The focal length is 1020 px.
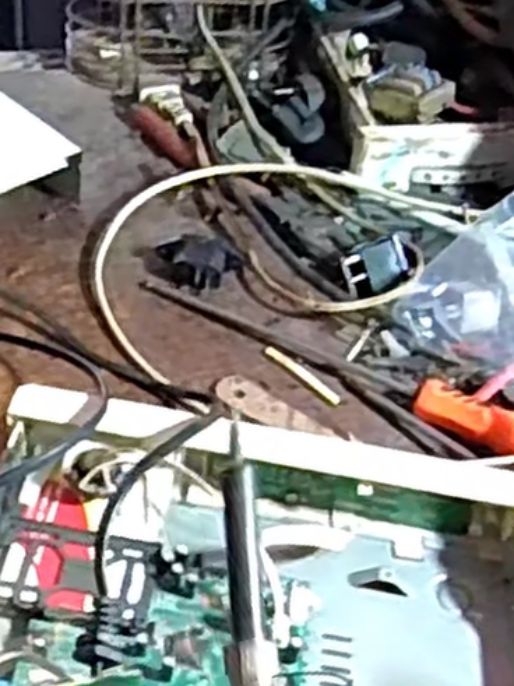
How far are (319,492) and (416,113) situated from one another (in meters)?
0.290

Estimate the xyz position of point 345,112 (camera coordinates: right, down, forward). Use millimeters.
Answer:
(59, -154, 691)

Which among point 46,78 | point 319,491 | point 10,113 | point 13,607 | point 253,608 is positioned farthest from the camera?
point 46,78

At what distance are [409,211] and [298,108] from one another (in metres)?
0.117

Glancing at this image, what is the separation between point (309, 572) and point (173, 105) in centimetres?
35.4

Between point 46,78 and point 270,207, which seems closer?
point 270,207

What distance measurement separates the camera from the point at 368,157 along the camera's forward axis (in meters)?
0.630

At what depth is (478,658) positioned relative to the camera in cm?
40.6

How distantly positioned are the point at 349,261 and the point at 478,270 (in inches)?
2.74

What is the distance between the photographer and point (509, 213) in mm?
583

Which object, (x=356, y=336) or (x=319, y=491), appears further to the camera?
(x=356, y=336)

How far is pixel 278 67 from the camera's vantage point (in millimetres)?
724

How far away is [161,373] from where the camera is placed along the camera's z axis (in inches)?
19.60

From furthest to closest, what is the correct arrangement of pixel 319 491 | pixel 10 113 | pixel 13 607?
pixel 10 113 > pixel 319 491 > pixel 13 607

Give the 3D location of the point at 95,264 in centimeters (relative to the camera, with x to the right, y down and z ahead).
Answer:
(-8.7, -4.2, 54.7)

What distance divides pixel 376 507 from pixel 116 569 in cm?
11.8

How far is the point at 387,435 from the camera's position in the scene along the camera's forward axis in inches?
19.41

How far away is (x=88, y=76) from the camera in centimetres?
70.2

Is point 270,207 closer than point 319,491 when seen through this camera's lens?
No

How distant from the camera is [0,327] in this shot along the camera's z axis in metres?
0.508

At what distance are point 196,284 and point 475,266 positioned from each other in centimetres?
15.2

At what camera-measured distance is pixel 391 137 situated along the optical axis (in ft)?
2.060

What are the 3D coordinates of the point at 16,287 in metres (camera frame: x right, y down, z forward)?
(-0.126, -0.029, 0.533)
